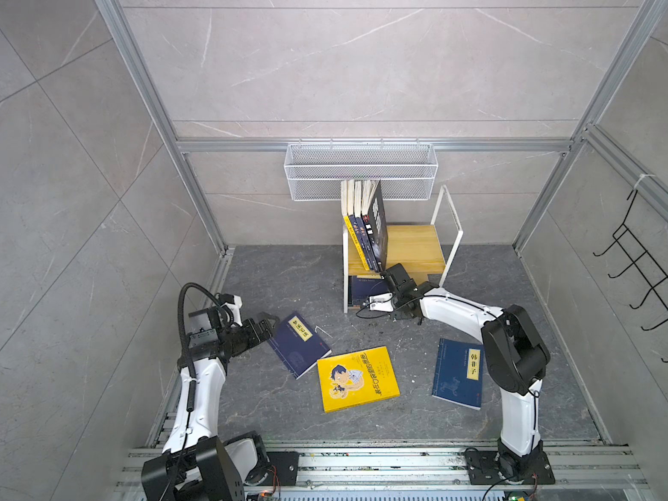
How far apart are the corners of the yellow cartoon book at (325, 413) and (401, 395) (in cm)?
21.1
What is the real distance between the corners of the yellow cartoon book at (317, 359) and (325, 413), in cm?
14.8
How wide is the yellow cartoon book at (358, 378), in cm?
14.5
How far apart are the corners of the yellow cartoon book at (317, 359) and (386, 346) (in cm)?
20.7
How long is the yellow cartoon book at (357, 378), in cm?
21.4
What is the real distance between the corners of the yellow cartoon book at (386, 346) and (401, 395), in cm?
14.2
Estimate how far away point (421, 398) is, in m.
0.862
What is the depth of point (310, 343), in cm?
95.6
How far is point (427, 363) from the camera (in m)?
0.922
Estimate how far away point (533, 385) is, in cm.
55.4
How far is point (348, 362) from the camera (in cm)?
90.9
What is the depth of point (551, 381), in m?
0.894
